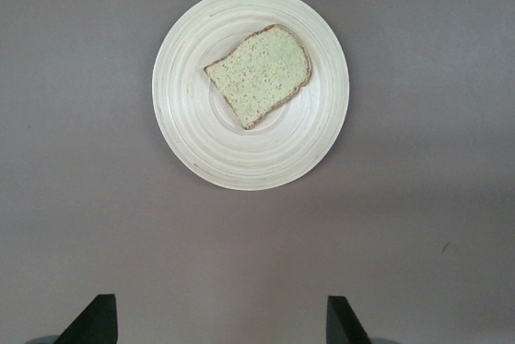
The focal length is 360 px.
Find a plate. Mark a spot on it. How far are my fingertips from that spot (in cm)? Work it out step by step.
Where the fingertips would meet: pixel (221, 317), depth ≈ 16.4 cm
Plate: pixel (273, 154), depth ≈ 58.0 cm
Ahead = object depth − fingertip depth = 58.0 − 16.4 = 41.6 cm
Right of the fingertips ≈ 5.7 cm
Down from the fingertips ≈ -10.7 cm
Straight-line distance = √(ahead² + right² + down²) = √(41.6² + 5.7² + (-10.7)²) = 43.3 cm
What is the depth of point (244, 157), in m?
0.585
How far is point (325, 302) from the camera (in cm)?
66.1
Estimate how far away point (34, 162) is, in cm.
62.2
